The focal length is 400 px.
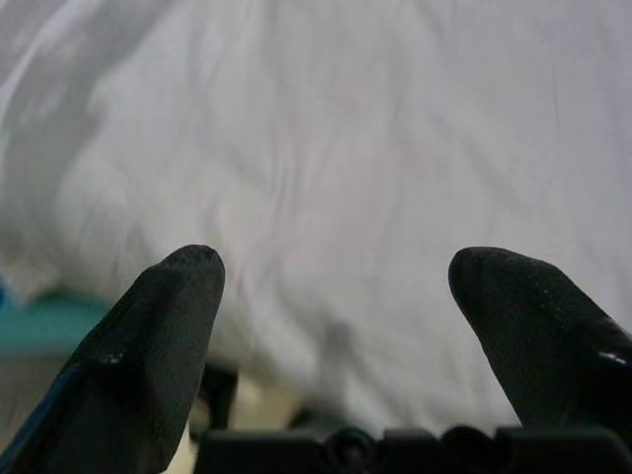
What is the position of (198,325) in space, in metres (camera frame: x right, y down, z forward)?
(-0.025, 0.019, 0.085)

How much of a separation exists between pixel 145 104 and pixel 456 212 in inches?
9.73

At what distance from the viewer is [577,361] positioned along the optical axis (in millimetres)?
62

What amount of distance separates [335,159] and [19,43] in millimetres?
327

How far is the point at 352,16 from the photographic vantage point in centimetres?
29.2

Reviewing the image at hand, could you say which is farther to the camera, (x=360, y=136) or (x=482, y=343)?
(x=360, y=136)

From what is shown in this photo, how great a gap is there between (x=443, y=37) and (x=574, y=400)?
10.57 inches

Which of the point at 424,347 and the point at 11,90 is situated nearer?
the point at 424,347

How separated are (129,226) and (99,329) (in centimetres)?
25.2

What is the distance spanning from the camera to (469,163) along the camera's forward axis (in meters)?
0.245

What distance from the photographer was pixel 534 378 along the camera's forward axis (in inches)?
2.86

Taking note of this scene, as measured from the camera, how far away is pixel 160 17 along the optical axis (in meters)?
0.331

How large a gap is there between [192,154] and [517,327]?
26.4cm

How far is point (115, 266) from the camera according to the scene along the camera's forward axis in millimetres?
297

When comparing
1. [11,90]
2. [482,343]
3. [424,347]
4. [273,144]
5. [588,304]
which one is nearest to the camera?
[588,304]

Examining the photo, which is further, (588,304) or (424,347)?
(424,347)

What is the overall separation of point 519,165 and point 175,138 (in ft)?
0.780

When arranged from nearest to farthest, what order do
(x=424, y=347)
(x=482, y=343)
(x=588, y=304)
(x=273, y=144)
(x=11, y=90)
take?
(x=588, y=304)
(x=482, y=343)
(x=424, y=347)
(x=273, y=144)
(x=11, y=90)

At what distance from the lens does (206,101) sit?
0.301 m

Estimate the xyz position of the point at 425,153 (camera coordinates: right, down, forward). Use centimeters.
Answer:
(6.9, -5.1, 25.3)

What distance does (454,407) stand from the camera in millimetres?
223

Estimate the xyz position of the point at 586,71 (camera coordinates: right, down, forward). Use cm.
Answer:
(16.6, -10.1, 24.6)

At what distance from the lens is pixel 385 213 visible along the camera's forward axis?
25.0cm
